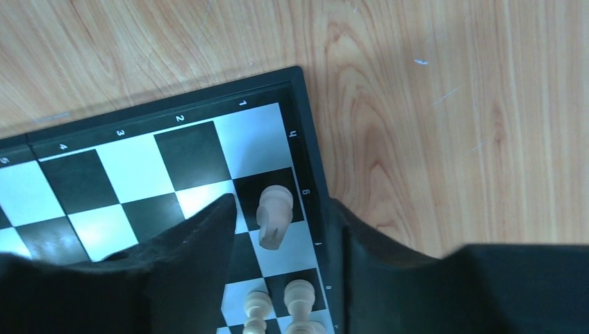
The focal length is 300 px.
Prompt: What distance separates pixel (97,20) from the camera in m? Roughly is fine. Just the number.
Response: 0.14

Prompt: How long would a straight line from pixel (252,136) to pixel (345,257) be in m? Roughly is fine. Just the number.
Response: 0.08

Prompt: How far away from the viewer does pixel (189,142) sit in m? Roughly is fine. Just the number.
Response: 0.15

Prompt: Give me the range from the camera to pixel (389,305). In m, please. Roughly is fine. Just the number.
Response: 0.06

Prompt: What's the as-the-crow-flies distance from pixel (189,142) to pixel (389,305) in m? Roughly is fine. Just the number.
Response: 0.12

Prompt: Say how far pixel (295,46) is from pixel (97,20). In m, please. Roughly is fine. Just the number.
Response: 0.10

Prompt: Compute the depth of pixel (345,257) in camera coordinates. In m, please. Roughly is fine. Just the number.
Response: 0.08

